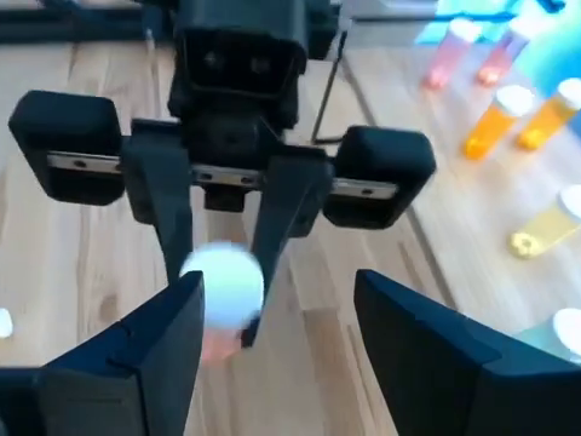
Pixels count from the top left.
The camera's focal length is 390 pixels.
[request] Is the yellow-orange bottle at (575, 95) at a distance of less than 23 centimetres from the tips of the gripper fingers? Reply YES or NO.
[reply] NO.
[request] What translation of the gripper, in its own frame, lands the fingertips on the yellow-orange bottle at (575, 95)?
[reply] Right 25.5 centimetres / up 3.9 centimetres / forward 23.6 centimetres.
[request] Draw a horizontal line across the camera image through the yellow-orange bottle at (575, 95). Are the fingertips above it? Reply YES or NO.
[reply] NO.
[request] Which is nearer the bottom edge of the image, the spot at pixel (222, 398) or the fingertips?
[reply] The spot at pixel (222, 398).
